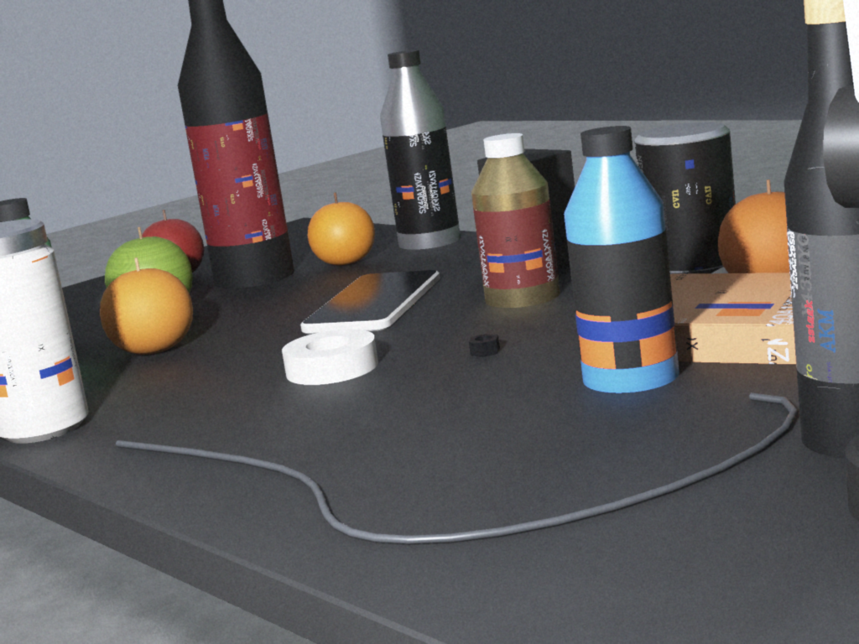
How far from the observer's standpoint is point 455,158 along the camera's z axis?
6.029 metres

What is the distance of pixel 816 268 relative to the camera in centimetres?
65.8

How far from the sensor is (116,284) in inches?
40.66

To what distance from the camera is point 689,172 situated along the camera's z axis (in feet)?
3.390

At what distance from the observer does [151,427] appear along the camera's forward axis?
34.61 inches

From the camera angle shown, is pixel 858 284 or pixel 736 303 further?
pixel 736 303

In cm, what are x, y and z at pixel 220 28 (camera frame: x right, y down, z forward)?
(-18.5, -26.0, 119.5)

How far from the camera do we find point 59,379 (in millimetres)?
877

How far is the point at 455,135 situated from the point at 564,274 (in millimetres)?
5731

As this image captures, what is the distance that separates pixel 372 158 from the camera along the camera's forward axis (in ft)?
20.952

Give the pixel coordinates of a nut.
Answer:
[484,345]

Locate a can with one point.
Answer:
(690, 189)

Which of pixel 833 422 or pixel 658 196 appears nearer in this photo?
pixel 833 422

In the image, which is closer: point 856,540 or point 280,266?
point 856,540

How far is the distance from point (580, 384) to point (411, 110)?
1.598 feet

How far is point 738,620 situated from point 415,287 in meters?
0.607

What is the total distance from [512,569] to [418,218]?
27.78 inches

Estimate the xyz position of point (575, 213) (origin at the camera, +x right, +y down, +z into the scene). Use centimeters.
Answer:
(8.7, -6.5, 80.3)

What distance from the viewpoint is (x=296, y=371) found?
0.925 m
